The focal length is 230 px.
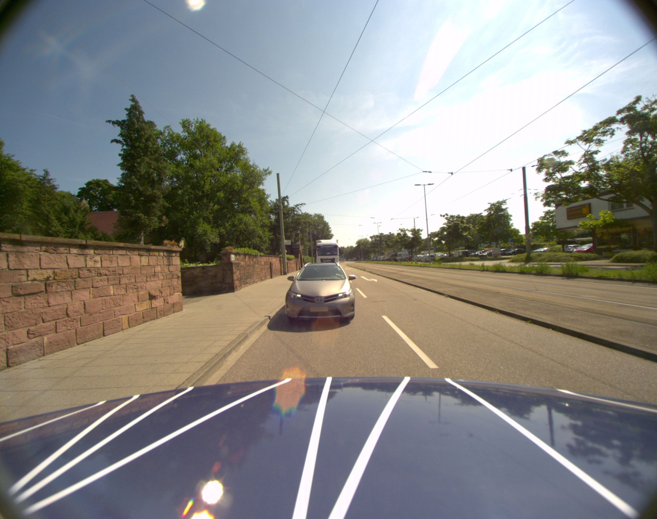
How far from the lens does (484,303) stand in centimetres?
749

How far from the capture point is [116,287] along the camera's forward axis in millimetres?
5086

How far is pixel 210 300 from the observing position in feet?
34.4

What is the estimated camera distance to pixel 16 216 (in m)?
23.7

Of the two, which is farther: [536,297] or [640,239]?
[640,239]

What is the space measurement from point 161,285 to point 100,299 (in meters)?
1.73

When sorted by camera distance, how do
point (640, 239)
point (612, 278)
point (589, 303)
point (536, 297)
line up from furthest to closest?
point (640, 239) > point (612, 278) > point (536, 297) > point (589, 303)

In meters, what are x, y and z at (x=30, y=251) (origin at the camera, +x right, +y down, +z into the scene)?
(-4.70, -0.17, 3.63)

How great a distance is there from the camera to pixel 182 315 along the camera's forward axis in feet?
23.7

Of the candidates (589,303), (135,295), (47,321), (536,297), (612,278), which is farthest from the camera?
(612,278)

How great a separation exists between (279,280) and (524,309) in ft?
49.7

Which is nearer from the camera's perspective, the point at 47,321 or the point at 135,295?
the point at 47,321

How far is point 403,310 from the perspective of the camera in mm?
7265

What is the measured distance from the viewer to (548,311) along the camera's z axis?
6113 millimetres

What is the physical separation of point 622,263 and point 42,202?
169 ft

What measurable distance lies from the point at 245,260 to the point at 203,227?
40.4ft

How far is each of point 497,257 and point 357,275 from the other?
104 feet

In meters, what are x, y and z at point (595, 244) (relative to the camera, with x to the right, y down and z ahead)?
(30.63, -1.99, 26.59)

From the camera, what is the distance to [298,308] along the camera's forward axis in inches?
206

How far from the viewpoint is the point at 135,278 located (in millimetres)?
5580

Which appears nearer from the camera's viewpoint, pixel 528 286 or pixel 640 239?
pixel 528 286

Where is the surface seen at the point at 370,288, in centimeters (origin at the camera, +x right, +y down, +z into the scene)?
(225, 145, 1263)

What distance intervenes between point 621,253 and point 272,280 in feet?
86.7
